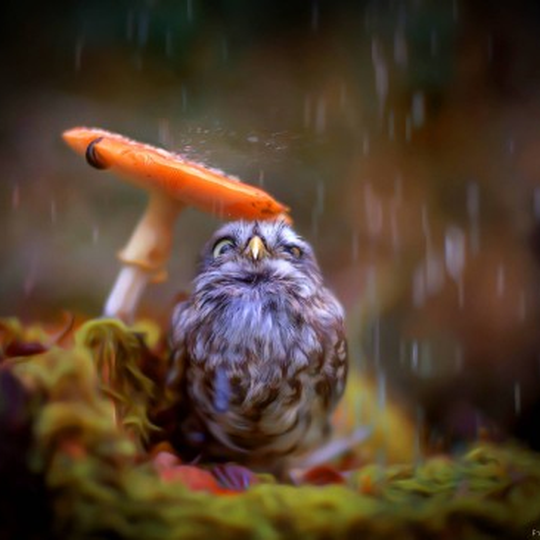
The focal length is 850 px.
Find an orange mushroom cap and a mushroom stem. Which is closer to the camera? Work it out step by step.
Orange mushroom cap: pixel (173, 174), depth ≈ 53.3 cm
Mushroom stem: pixel (143, 255), depth ≈ 60.4 cm
Compare the depths: 53.3 < 60.4
Closer: orange mushroom cap
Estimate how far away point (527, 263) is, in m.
0.581
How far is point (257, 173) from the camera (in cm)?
55.1
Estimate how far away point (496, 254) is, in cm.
59.8
